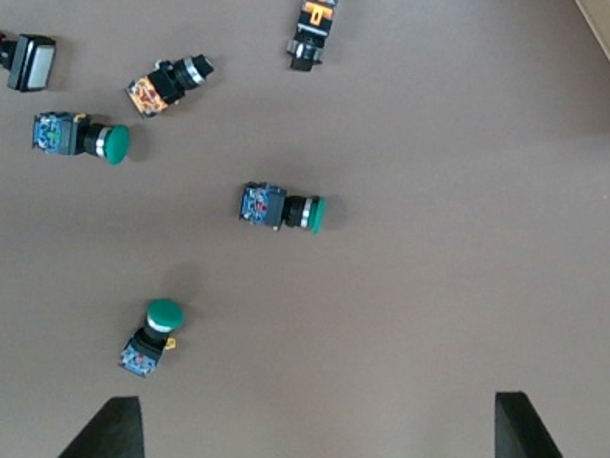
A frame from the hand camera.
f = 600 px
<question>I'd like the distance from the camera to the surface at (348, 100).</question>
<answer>About 22 inches</answer>
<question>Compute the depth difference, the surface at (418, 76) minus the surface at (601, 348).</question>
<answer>About -4 inches</answer>
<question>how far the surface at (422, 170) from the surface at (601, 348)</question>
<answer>About 11 inches</answer>
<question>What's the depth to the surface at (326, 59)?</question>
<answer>About 22 inches</answer>
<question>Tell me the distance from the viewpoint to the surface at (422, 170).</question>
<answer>About 23 inches</answer>
